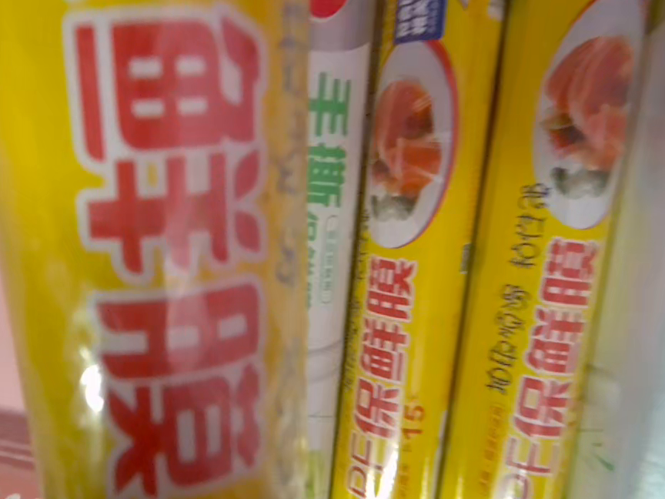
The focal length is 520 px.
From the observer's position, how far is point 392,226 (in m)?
0.208

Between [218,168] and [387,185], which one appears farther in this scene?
[387,185]

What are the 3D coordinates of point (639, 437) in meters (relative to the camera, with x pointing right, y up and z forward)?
(0.099, -0.060, 0.217)

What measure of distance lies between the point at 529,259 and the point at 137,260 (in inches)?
7.05

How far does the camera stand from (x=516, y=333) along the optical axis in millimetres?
212

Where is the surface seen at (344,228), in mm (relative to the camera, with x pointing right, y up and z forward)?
(3, 8, 209)

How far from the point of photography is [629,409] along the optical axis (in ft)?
0.717

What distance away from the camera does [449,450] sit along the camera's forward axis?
8.89 inches

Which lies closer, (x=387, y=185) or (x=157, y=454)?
(x=157, y=454)

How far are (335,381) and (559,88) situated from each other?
0.405 feet

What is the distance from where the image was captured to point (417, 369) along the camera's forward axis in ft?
0.701

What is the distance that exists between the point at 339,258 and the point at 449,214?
0.041 meters

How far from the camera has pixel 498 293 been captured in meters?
0.214

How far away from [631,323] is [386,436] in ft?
0.299

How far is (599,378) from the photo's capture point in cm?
22.6

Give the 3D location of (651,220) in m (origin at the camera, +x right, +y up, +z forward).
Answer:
(0.104, 0.009, 0.219)

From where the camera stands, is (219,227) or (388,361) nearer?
(219,227)

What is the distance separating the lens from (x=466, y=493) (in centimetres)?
22.3

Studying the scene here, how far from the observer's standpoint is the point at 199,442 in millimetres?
57

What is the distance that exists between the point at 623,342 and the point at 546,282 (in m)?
0.036

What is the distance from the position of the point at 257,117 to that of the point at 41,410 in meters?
0.040
